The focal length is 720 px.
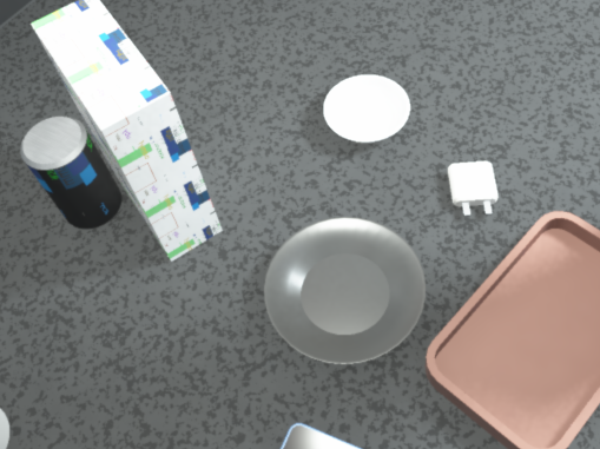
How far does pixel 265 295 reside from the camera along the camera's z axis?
0.709 m

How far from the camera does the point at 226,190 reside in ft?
2.629

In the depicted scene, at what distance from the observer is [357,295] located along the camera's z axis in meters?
0.716

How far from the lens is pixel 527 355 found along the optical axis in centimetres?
66.9

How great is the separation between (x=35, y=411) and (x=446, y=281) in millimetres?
414

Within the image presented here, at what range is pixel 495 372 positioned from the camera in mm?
664

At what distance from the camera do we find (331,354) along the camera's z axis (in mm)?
675

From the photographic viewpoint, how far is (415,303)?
69.1 centimetres

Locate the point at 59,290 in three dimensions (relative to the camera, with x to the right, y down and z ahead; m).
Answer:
(-0.251, 0.069, 0.758)

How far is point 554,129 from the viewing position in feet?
2.621

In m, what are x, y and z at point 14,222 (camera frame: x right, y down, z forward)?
(-0.318, -0.003, 0.808)

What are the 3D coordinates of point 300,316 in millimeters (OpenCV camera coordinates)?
(0, 89, 707)

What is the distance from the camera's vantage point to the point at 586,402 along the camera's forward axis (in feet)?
2.107
